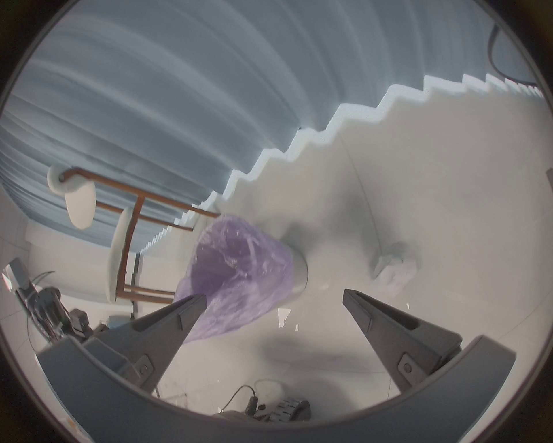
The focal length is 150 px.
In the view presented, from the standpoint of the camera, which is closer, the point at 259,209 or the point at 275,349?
the point at 275,349

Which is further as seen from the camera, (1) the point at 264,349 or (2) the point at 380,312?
(1) the point at 264,349

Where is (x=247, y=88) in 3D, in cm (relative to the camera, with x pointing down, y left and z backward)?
(-39.0, 8.3, -34.1)

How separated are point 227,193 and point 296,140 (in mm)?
435

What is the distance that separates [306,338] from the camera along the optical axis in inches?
13.27

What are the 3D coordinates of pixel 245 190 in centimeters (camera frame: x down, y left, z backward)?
(-14.8, 14.3, -68.5)

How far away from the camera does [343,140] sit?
449mm

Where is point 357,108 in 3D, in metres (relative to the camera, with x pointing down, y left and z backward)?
(-0.418, -0.300, -0.424)

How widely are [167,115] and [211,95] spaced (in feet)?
0.502

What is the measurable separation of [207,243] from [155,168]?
1.832 ft

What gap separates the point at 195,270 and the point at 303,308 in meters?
0.301

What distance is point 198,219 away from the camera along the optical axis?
3.018ft

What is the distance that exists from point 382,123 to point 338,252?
437 mm

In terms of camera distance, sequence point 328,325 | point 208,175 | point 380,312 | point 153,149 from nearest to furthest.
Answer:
1. point 380,312
2. point 328,325
3. point 153,149
4. point 208,175

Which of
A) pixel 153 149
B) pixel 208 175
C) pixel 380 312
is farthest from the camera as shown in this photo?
pixel 208 175

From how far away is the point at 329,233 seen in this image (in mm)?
404

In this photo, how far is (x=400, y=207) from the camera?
0.301 meters

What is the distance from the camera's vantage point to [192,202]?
82.4 centimetres

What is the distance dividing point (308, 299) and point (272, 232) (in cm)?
24.9

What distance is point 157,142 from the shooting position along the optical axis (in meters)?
0.448

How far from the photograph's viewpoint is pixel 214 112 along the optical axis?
1.441 ft

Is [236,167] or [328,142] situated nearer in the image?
[328,142]

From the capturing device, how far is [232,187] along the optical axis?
0.758 metres
